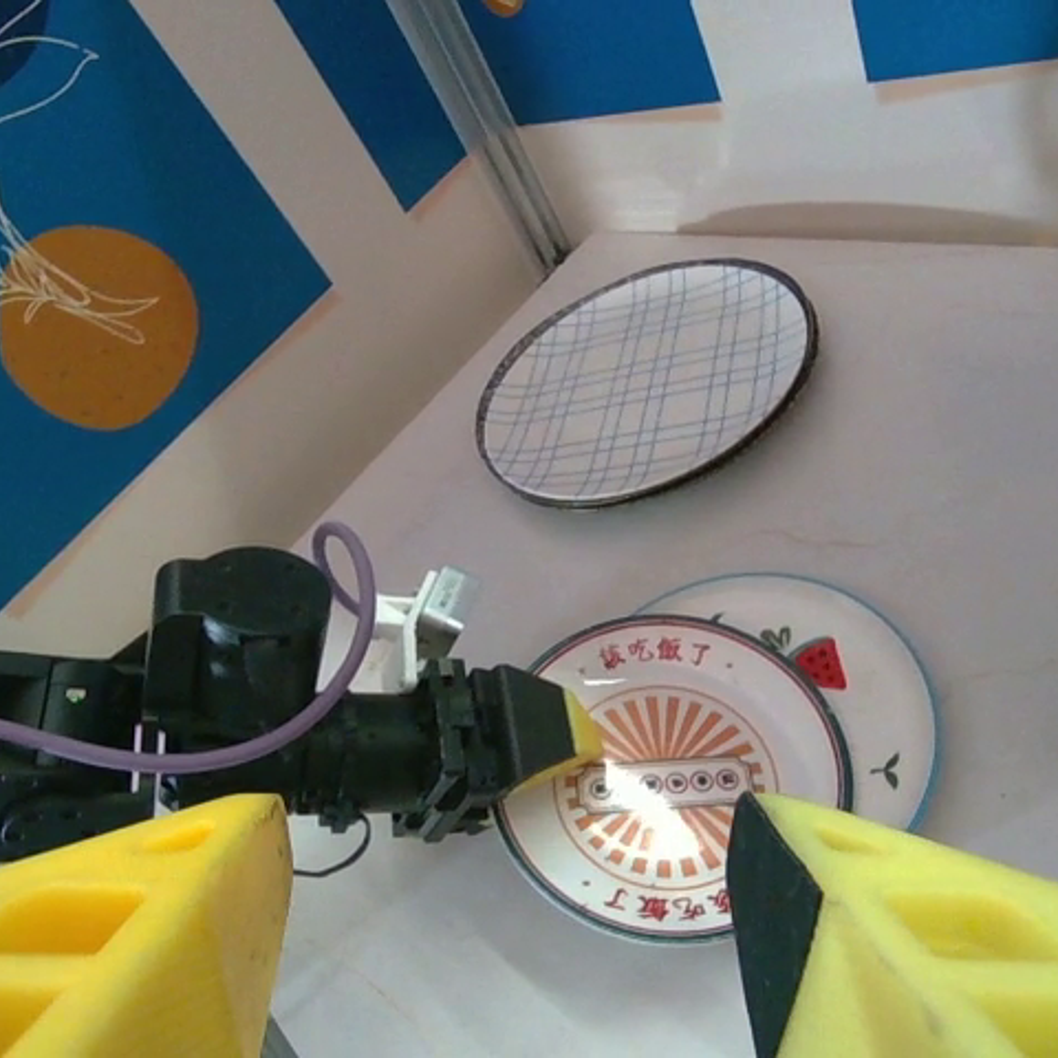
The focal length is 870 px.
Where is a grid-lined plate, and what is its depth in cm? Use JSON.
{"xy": [640, 386], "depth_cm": 65.7}
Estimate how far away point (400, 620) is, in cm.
43.4
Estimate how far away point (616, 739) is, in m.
0.48
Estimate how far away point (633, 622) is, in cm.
51.7
